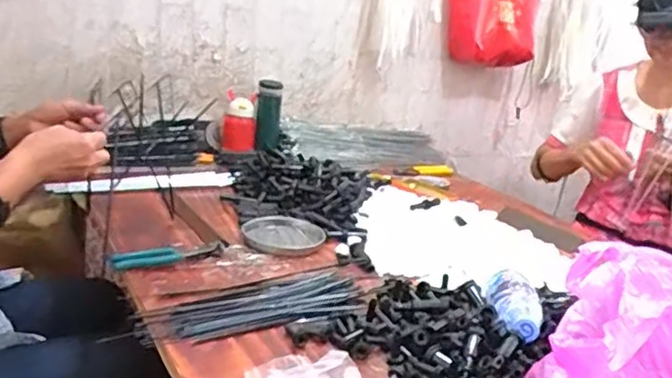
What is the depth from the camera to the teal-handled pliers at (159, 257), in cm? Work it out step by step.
Edge pixels: (108, 262), (222, 249)
Physical size across the view ≈ 17.4 cm
Apparent size = √((222 - 108)² + (262 - 249)²) = 115 px
Focal length ≈ 630 px
Distance from the camera = focal length · physical size / apparent size = 630 · 17.4 / 115 = 95.3 cm
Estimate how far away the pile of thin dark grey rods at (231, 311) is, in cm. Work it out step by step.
Edge pixels: (126, 333), (362, 288)
Physical size across the view ≈ 31.3 cm
Apparent size = √((362 - 126)² + (333 - 288)²) = 240 px
Distance from the camera = focal length · physical size / apparent size = 630 · 31.3 / 240 = 82.2 cm
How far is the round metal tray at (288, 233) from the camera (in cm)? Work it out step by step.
Edge pixels: (240, 230), (325, 241)
Physical size across the view ≈ 14.5 cm
Apparent size = √((325 - 240)² + (241 - 230)²) = 86 px
Distance from the camera = focal length · physical size / apparent size = 630 · 14.5 / 86 = 106.2 cm
